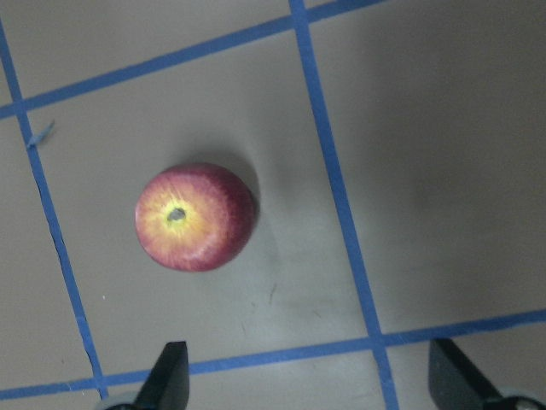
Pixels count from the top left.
**Question:** I want to know how far the surface at 372,45 is from the apple at 195,217. Report lengths in m.
**Answer:** 0.167 m.

**Question:** Find the depth of the surface at 61,115. Report lengths in m.
**Answer:** 0.316 m.

**Question:** What's the 3D distance the surface at 338,54 to the surface at 472,122 (m)?
**Answer:** 0.103 m.

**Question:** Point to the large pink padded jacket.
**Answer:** I can't tell, because I don't see any large pink padded jacket.

